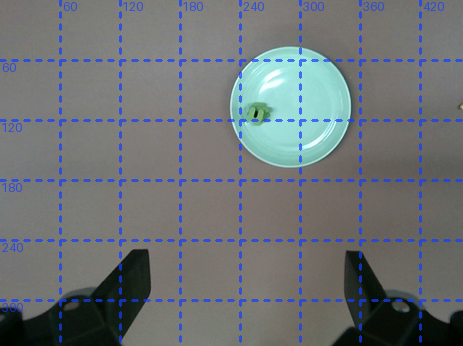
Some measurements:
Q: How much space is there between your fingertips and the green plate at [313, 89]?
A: 17 in
